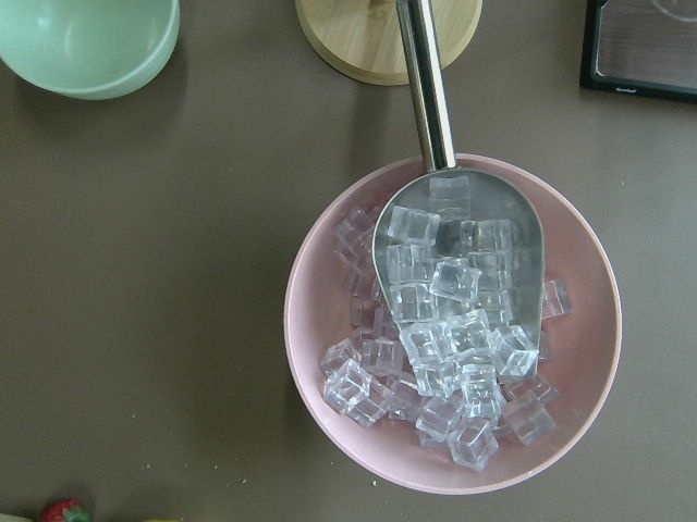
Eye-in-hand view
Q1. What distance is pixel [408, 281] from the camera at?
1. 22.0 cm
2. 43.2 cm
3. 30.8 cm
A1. 3.

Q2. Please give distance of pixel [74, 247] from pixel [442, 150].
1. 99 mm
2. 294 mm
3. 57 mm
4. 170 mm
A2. 2.

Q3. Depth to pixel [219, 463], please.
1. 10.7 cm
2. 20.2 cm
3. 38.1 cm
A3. 3.

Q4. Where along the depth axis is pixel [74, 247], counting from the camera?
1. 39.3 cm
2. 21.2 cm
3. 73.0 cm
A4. 1.

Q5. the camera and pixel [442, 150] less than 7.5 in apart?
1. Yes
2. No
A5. 2.

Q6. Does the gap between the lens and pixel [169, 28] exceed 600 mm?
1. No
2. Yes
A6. 1.

